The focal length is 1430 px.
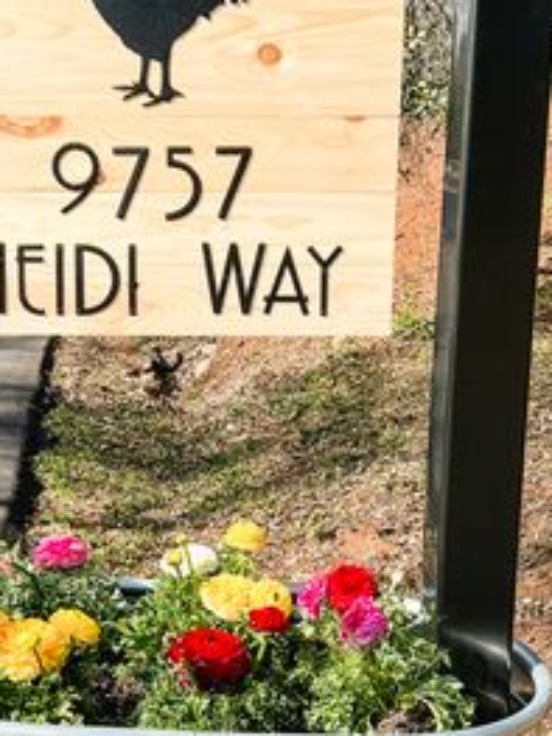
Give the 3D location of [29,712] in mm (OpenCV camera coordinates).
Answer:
(-381, 533, 2180)

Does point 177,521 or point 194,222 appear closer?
point 194,222

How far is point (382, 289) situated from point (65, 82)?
0.62m

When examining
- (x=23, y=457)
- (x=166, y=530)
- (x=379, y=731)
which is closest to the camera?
(x=379, y=731)

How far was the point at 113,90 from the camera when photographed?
2.30m

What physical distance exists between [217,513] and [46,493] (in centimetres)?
88

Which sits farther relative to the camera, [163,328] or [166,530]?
[166,530]

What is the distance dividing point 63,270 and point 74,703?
0.71 m

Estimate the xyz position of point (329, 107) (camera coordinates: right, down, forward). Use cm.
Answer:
(8, -42, 234)

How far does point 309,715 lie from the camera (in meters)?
2.24

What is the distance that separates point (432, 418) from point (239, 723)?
24.3 inches

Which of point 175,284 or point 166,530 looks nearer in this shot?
point 175,284

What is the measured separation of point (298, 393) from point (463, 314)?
6.28 metres

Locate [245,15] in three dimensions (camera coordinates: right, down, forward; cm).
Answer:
(-5, -56, 230)

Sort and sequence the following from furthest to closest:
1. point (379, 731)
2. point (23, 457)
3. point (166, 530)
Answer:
point (23, 457) → point (166, 530) → point (379, 731)

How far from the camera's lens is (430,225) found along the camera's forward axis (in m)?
13.3

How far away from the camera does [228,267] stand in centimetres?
237

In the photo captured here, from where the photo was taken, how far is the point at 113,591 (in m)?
2.59

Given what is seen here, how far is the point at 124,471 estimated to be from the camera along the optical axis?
24.1 feet

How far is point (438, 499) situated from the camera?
2419 mm

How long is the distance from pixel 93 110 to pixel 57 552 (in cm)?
80

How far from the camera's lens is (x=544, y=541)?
5.07 m

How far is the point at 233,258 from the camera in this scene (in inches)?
93.3
